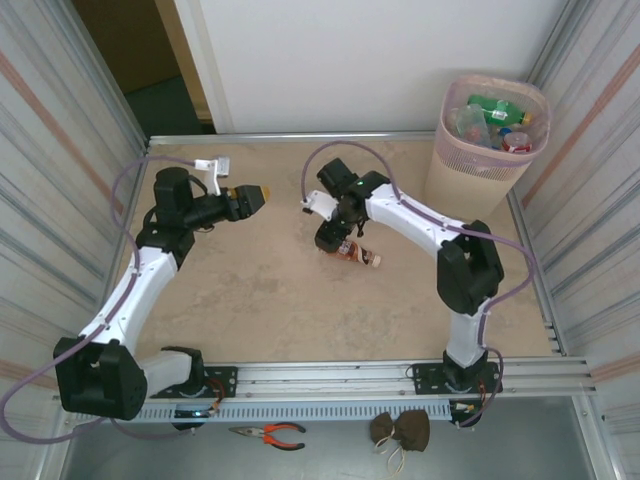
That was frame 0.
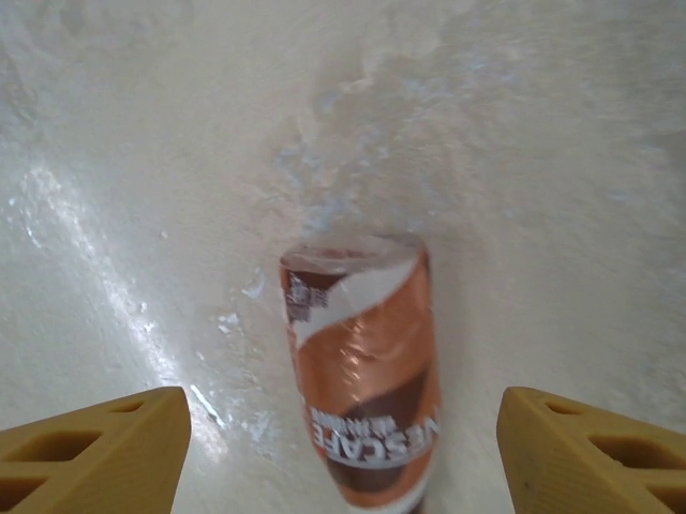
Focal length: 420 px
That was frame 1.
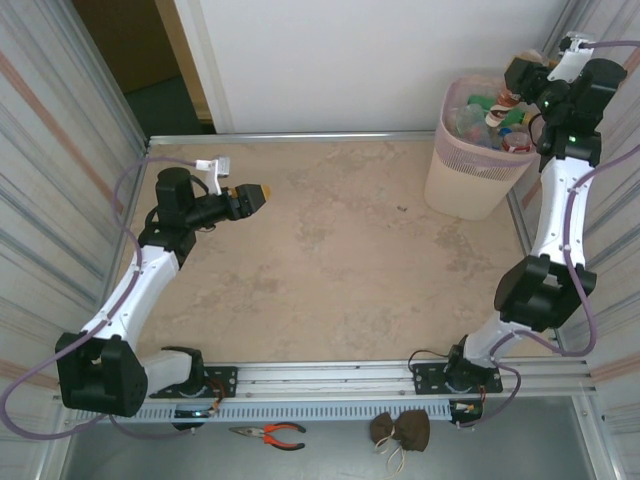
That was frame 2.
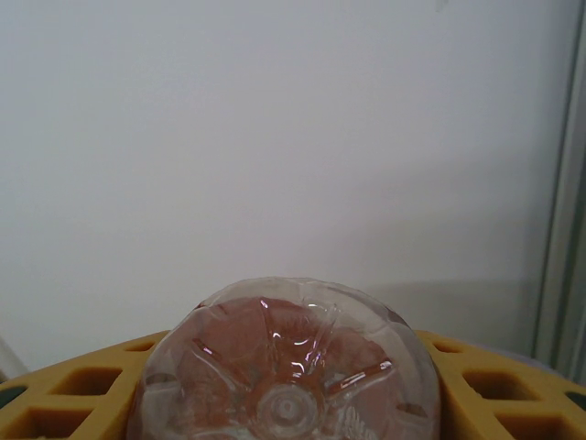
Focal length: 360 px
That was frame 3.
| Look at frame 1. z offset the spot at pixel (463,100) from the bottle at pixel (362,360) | 5.3 cm |
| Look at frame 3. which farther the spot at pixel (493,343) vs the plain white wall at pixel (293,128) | the spot at pixel (493,343) |
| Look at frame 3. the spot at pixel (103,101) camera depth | 42.1 cm |
